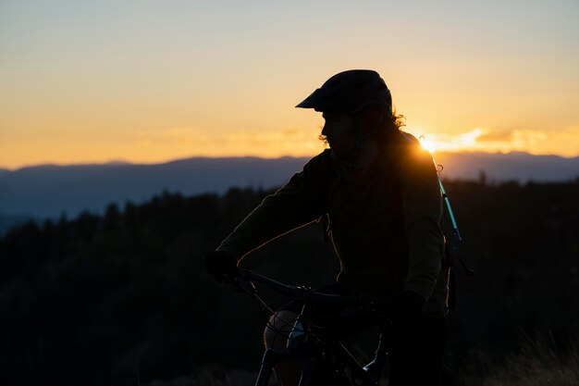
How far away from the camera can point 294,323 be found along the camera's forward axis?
14.3 ft

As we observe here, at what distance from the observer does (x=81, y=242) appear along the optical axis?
26234 millimetres

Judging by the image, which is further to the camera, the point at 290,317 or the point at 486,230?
the point at 486,230

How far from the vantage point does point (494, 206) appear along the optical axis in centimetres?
2473

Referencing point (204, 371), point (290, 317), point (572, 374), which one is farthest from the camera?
point (204, 371)

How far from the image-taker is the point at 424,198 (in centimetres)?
434

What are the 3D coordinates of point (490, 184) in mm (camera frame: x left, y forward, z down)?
(-5215, 26750, -216)

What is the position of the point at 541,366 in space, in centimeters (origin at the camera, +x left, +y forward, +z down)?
(-206, 845, 142)

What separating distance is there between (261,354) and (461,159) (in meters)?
62.1

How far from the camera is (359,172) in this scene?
4527 millimetres

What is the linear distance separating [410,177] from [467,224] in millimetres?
19728

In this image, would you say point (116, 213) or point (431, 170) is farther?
point (116, 213)

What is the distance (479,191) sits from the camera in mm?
25953

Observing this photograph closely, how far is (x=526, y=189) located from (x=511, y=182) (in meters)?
0.72

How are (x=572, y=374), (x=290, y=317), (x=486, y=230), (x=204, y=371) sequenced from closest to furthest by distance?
(x=290, y=317) < (x=572, y=374) < (x=204, y=371) < (x=486, y=230)

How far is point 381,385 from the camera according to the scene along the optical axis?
7457 mm

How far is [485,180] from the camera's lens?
89.0ft

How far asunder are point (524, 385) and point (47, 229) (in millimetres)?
21579

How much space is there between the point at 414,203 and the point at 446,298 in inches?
21.1

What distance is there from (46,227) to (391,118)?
24.1m

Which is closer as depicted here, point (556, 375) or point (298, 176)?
point (298, 176)

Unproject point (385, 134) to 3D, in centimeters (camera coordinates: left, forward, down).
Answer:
(-43, 463, -26)

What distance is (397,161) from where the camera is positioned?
178 inches
